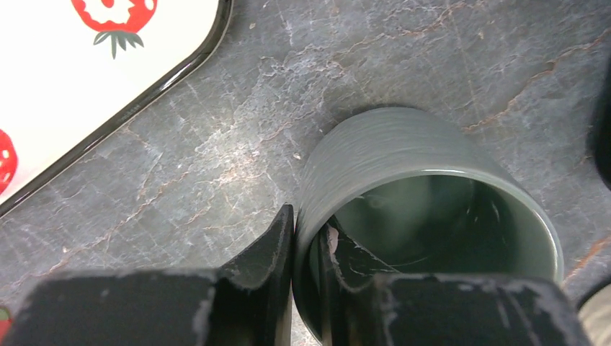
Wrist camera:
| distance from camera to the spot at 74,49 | 6.5in |
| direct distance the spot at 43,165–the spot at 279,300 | 7.7in |
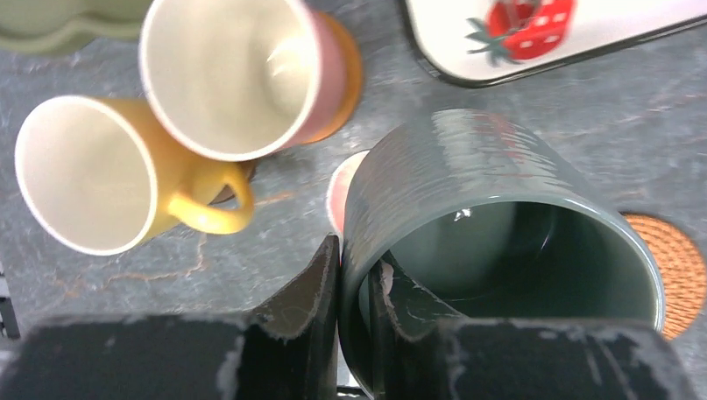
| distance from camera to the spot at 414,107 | 10.0in |
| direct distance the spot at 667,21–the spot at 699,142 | 3.0in |
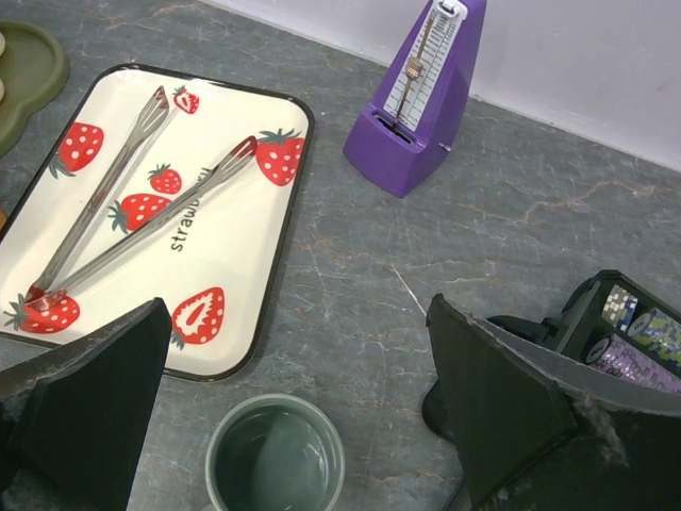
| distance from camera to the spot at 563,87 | 23.8in |
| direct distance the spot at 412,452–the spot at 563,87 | 19.2in |
